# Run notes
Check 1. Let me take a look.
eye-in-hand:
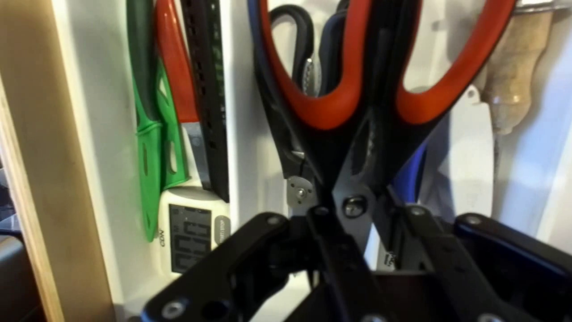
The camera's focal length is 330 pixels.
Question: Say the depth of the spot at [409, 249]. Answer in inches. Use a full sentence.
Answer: The camera sees the spot at [409, 249] at a depth of 4.4 inches.

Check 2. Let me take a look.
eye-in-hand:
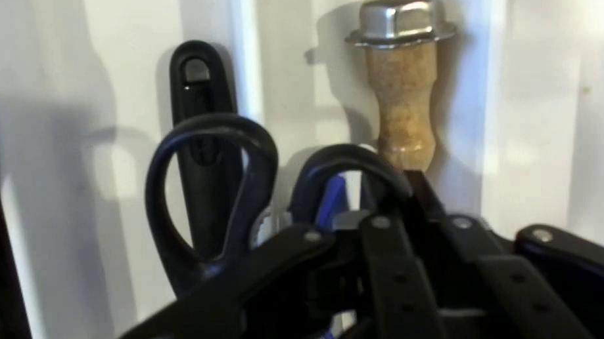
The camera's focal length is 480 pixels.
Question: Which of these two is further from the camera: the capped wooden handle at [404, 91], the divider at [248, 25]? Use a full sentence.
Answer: Seen from the camera, of the capped wooden handle at [404, 91] and the divider at [248, 25] the further one is the capped wooden handle.

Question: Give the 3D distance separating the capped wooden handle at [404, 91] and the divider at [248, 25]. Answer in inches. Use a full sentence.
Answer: The distance from the capped wooden handle at [404, 91] to the divider at [248, 25] is 2.8 inches.

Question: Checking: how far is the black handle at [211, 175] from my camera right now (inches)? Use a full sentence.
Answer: The photo places the black handle at [211, 175] at a depth of 7.1 inches.

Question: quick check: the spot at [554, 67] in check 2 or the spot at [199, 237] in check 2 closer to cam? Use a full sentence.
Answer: Between the spot at [554, 67] in check 2 and the spot at [199, 237] in check 2, the one closer to the camera is the spot at [199, 237] in check 2.

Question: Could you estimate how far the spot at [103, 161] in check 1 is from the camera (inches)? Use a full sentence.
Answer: The range from the camera to the spot at [103, 161] in check 1 is 8.6 inches.

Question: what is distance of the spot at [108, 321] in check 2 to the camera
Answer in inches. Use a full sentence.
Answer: The scene depth at the spot at [108, 321] in check 2 is 9.3 inches.

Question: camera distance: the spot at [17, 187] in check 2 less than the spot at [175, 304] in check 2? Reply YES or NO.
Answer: NO

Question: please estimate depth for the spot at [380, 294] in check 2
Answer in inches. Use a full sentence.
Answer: The spot at [380, 294] in check 2 lies at roughly 3.7 inches from the camera.

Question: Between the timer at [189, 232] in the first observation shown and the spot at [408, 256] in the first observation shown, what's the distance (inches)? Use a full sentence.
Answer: The actual distance between the timer at [189, 232] in the first observation shown and the spot at [408, 256] in the first observation shown is close to 7.3 inches.

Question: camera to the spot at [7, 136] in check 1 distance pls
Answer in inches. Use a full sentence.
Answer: The camera is separated from the spot at [7, 136] in check 1 by 6.5 inches.

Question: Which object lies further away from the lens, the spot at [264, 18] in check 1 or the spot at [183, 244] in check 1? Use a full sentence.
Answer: In terms of distance to the camera, between the spot at [264, 18] in check 1 and the spot at [183, 244] in check 1 the larger belongs to the spot at [183, 244] in check 1.

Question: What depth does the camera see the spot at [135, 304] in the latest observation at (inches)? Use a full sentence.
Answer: The spot at [135, 304] in the latest observation appears at a camera distance of 9.3 inches.

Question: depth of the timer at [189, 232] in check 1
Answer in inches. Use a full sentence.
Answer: Along the camera's viewing axis, the timer at [189, 232] in check 1 is 10.1 inches out.

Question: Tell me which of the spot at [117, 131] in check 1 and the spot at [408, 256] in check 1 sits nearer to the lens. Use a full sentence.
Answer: Of the spot at [408, 256] in check 1 and the spot at [117, 131] in check 1, the one nearer the lens is the spot at [408, 256] in check 1.

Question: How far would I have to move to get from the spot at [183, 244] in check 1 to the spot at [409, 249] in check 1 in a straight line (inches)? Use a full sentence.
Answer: The direct distance between the spot at [183, 244] in check 1 and the spot at [409, 249] in check 1 works out to 7.8 inches.

